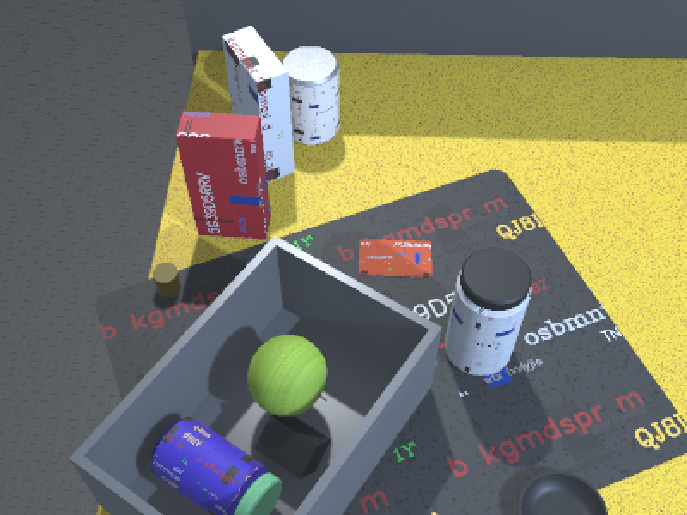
Under 70 centimetres from the camera, the cylinder at (167, 280)? Answer yes or no.
no
Under 100 centimetres from the camera, the spot at (507, 335)? Answer yes or no.
yes
Under 62 centimetres from the camera, the box at (261, 95)? Answer yes or no.
no
Under 50 centimetres from the camera, the jar at (486, 311)? Answer yes or no.
no
